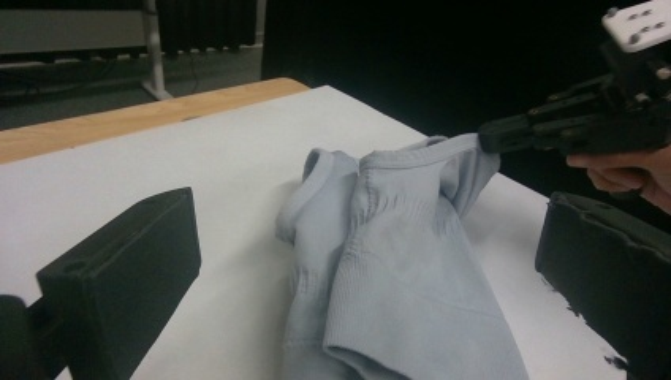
Q: Of the surface at column 472, row 136 and the garment at column 396, row 262, which is a longer way from the camera?
A: Comparing how far the surface at column 472, row 136 and the garment at column 396, row 262 are from the camera, the farther is the surface at column 472, row 136.
Q: Depth order question: does the surface at column 393, row 56 come after the surface at column 26, row 154 going away from the camera? Write 1 for yes and 0 for no.
A: 1
Q: Now find how far the surface at column 472, row 136 is from the garment at column 396, row 262. Give it in inches.
A: The garment at column 396, row 262 and the surface at column 472, row 136 sit about 6.1 inches from each other.
